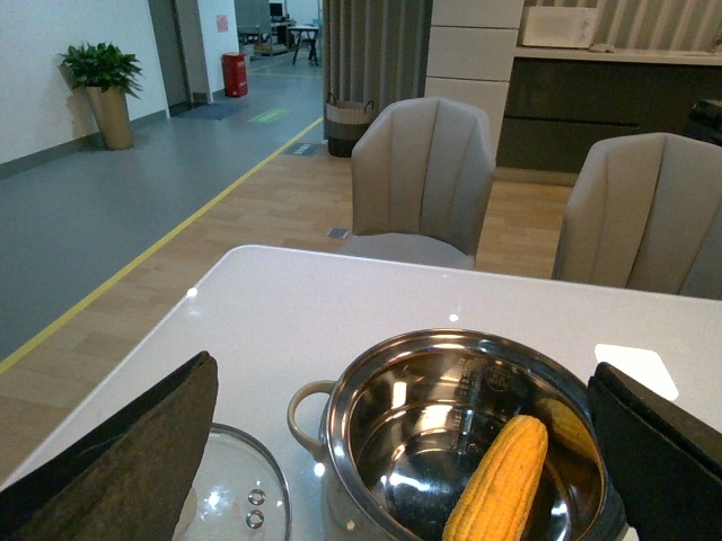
| camera proximity the open pot located at [467, 440] vs the corn located at [500, 479] | corn |
| camera proximity the spot at pixel [84, 357] vs the spot at pixel [316, 327] | spot at pixel [316, 327] |
| camera proximity the spot at pixel [273, 344] vs the spot at pixel [355, 486] | spot at pixel [355, 486] |
| camera proximity the spot at pixel [316, 331] vs the spot at pixel [235, 471] | spot at pixel [235, 471] |
| the spot at pixel [608, 377] camera range (millimeters) | 94 |
